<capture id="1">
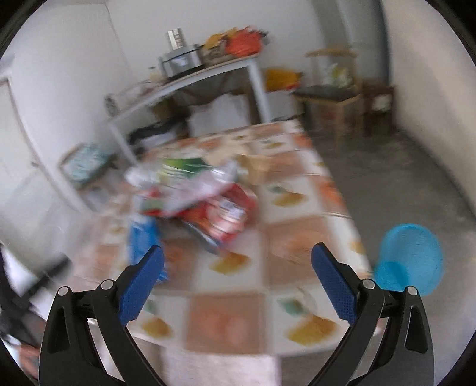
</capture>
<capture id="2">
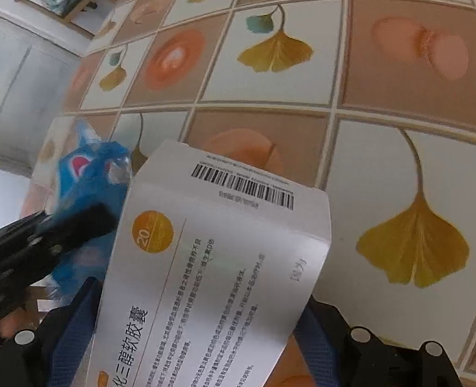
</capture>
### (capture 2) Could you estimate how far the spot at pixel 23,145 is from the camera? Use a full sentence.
Measured from the camera, the spot at pixel 23,145 is 139 cm away.

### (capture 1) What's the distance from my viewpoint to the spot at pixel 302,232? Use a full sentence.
From the lens, the spot at pixel 302,232 is about 24 cm away.

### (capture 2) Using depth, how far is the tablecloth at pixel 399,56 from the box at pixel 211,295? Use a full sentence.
The tablecloth at pixel 399,56 and the box at pixel 211,295 are 17 cm apart.

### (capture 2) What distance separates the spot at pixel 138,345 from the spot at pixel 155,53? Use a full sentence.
The actual distance between the spot at pixel 138,345 and the spot at pixel 155,53 is close to 27 cm.

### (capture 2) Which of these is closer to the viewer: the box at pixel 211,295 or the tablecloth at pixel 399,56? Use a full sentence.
Between the box at pixel 211,295 and the tablecloth at pixel 399,56, the lens is nearest to the box.

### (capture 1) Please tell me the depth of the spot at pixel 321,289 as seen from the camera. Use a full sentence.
Along the camera's viewing axis, the spot at pixel 321,289 is 17 cm out.

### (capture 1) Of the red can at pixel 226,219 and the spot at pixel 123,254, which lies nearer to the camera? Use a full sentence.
For the red can at pixel 226,219 versus the spot at pixel 123,254, closer to the camera is the red can at pixel 226,219.

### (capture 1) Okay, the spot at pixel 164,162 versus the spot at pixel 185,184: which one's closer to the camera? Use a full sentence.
Of the spot at pixel 164,162 and the spot at pixel 185,184, nearest the camera position is the spot at pixel 185,184.

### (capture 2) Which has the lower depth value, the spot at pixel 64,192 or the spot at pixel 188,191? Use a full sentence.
Comparing how far the spot at pixel 64,192 and the spot at pixel 188,191 are from the camera, the nearer is the spot at pixel 188,191.

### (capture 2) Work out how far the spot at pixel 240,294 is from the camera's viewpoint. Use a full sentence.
The camera is separated from the spot at pixel 240,294 by 10 cm.

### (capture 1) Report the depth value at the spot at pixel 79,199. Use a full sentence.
The camera is separated from the spot at pixel 79,199 by 125 cm.

